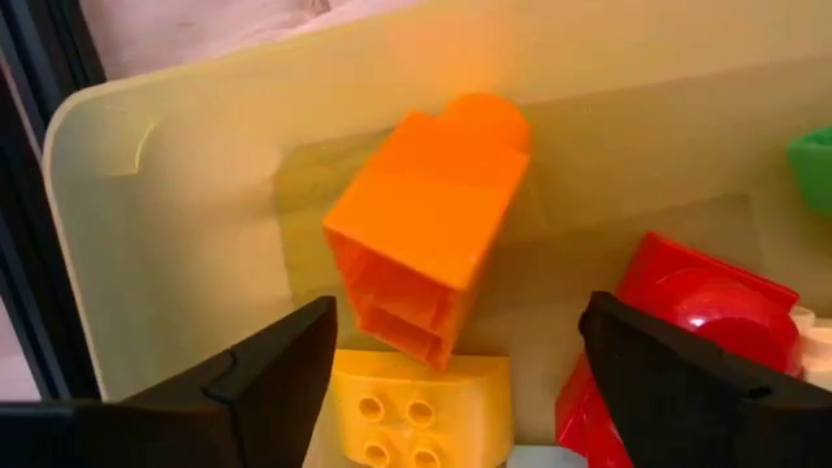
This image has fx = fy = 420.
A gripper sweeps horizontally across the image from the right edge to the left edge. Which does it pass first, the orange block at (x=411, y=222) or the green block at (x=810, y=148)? the green block
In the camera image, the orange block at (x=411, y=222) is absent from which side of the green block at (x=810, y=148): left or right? right
